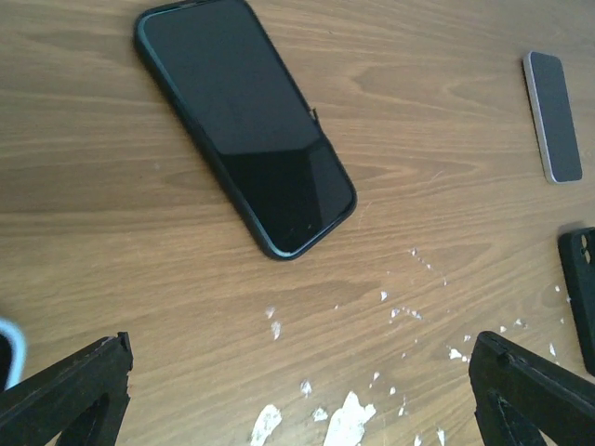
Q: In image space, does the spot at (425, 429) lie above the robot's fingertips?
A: No.
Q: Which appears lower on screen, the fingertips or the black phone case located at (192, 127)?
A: The fingertips are lower in the photo.
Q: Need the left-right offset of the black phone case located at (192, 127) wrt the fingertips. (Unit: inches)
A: Looks like 2.1 in left.
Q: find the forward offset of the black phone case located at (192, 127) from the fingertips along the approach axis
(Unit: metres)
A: 0.122 m from the fingertips.
